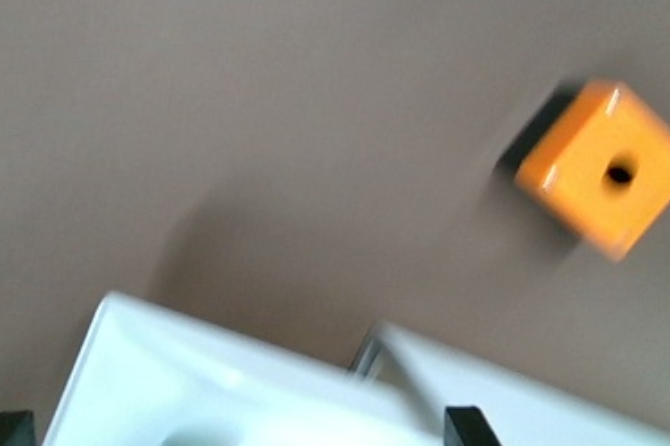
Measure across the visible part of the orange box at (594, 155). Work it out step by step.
Real span ≈ 8.6 cm
Endpoints: (553, 120), (661, 212)
Span in pixels = √((661 − 553)² + (212 − 120)²) = 142 px
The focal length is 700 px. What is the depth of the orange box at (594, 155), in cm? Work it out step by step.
Depth = focal length × real span / span in pixels = 700 × 8.6 / 142 = 42.4 cm
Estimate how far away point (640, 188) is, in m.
0.42
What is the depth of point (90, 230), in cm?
44.1
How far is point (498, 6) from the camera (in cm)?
44.9
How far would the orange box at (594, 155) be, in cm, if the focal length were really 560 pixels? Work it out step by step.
Depth = focal length × real span / span in pixels = 560 × 8.6 / 142 = 33.9 cm
